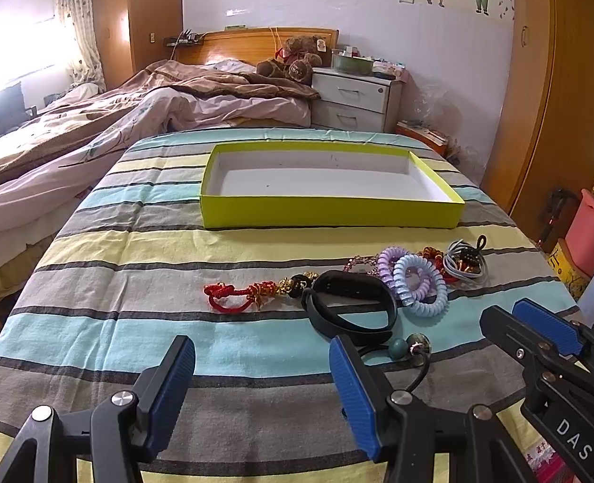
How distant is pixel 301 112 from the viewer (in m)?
1.284

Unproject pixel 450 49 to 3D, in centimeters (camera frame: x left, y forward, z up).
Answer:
(-91.4, 123.2, 110.9)

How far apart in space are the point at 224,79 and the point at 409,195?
1.278 metres

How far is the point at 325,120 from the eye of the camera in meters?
1.395

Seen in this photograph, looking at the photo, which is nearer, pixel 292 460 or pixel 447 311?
pixel 292 460

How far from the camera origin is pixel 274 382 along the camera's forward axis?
15.0 centimetres

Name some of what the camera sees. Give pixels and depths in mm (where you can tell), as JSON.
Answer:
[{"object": "black wristband", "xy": [350, 308], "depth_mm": 201}, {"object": "empty yellow-green tray", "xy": [329, 213], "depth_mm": 268}, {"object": "white nightstand", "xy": [355, 97], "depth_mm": 1257}, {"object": "wooden wardrobe", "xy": [575, 100]}, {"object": "pink bin", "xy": [589, 237]}, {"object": "red knotted cord charm", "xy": [239, 295]}]

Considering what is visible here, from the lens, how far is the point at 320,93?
1.323m

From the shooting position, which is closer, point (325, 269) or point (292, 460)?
point (292, 460)

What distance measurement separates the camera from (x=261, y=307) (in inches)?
7.68

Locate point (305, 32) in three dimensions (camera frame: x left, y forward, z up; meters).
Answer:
(-0.092, 1.513, 1.336)

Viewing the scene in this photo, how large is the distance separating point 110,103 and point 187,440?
1.766 meters

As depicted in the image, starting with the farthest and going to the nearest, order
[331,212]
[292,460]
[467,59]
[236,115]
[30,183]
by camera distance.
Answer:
[467,59] > [236,115] > [30,183] > [331,212] > [292,460]

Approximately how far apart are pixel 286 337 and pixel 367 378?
3.86 inches

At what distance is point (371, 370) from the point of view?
90 mm

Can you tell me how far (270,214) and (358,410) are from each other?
0.662 feet

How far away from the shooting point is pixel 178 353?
9.5cm

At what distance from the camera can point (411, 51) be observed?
135.9 cm
